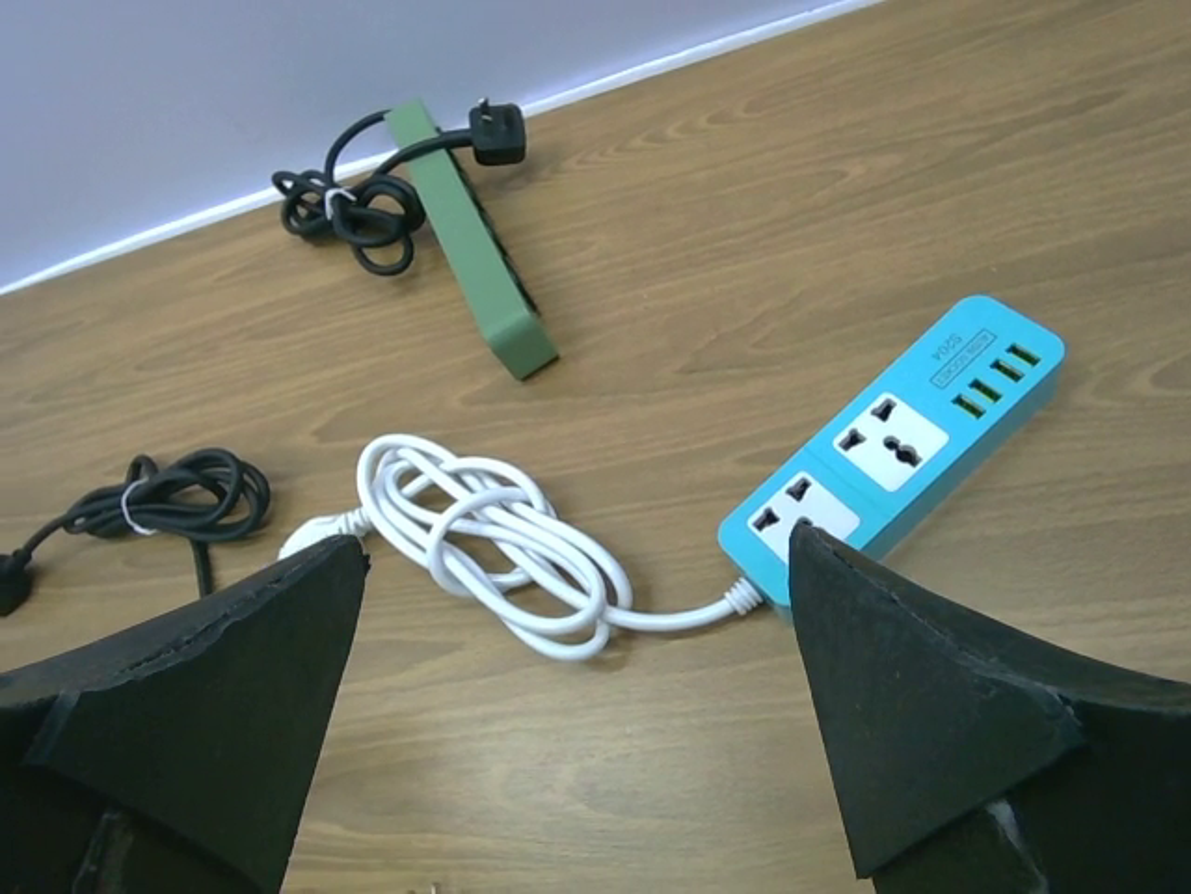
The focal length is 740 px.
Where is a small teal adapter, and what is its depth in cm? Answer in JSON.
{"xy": [944, 405], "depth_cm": 29.9}
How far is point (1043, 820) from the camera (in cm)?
6.4
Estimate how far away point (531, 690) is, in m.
0.343
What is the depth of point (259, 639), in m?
0.104
